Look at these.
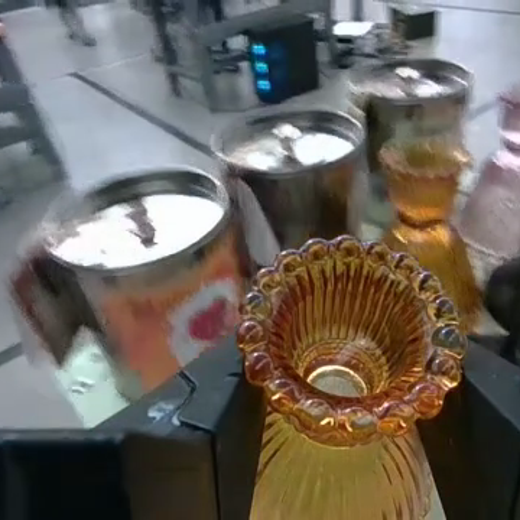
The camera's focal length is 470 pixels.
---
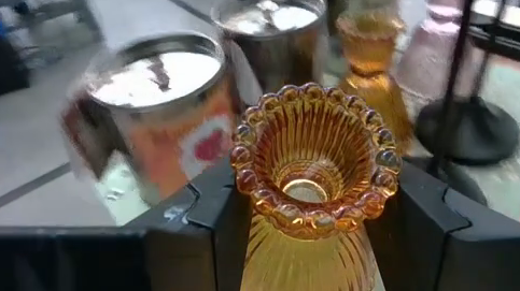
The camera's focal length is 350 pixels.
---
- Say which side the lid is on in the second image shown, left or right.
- Left.
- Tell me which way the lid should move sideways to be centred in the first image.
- Right.
